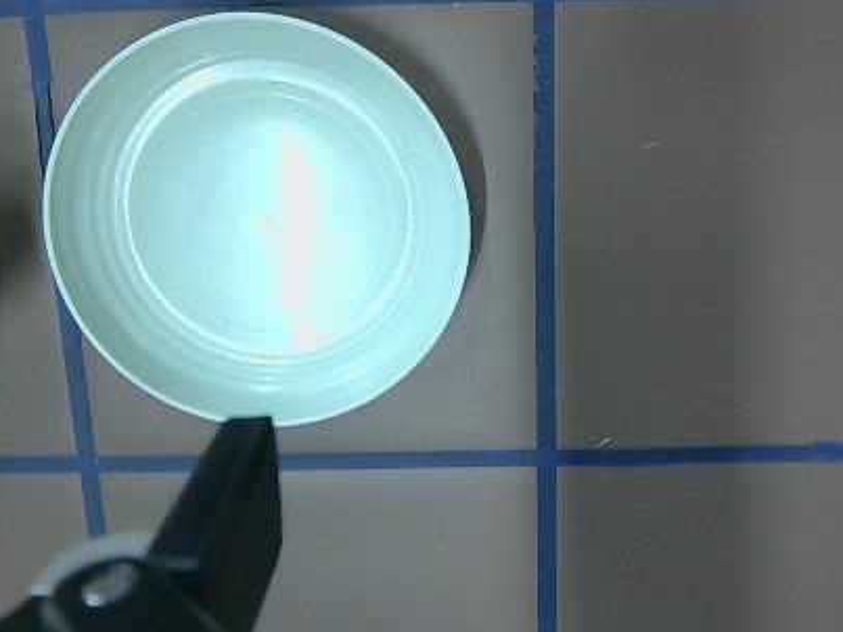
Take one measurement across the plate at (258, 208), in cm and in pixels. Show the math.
Actual size ≈ 19.6 cm
Edge pixels: (44, 218), (467, 218)
Size in pixels = 467 - 44 = 423 px
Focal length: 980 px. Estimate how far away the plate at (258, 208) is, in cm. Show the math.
Distance from the camera = focal length × actual size / size in pixels = 980 × 19.6 / 423 = 45.4 cm
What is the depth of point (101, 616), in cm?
9.5
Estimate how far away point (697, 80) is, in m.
0.46
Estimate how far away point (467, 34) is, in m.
0.46
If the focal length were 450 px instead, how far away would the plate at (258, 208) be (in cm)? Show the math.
Distance from the camera = focal length × actual size / size in pixels = 450 × 19.6 / 423 = 20.9 cm
